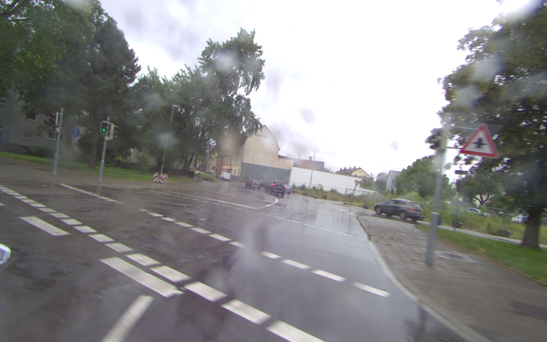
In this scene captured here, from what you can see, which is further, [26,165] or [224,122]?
[224,122]

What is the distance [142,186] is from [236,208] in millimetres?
7958

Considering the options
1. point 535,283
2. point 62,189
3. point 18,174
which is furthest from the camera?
point 18,174

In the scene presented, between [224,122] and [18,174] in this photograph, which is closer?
[18,174]

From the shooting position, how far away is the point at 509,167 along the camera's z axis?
1148 cm

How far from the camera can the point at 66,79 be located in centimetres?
2006

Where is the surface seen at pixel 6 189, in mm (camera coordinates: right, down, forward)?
(-8726, 337, 9144)

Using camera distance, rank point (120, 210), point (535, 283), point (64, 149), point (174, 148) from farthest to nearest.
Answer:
point (64, 149) → point (174, 148) → point (120, 210) → point (535, 283)

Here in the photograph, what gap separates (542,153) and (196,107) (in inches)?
1444

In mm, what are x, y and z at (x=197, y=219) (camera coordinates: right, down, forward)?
(-2279, 1154, 8253)

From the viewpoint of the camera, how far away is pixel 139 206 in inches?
359

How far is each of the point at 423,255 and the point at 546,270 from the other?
2629 millimetres

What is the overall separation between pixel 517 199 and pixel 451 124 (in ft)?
24.8

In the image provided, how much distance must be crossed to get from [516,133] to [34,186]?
58.9ft

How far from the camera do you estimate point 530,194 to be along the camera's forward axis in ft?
36.0

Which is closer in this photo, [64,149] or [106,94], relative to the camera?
[106,94]

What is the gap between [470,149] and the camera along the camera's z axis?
657 cm

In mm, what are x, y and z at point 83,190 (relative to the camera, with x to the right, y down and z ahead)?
(-7938, 468, 11698)

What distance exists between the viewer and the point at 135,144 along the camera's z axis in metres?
22.9

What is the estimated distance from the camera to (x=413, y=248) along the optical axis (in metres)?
8.47

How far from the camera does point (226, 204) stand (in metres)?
13.6

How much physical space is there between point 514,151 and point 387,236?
491 centimetres

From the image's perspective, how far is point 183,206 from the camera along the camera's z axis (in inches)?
424
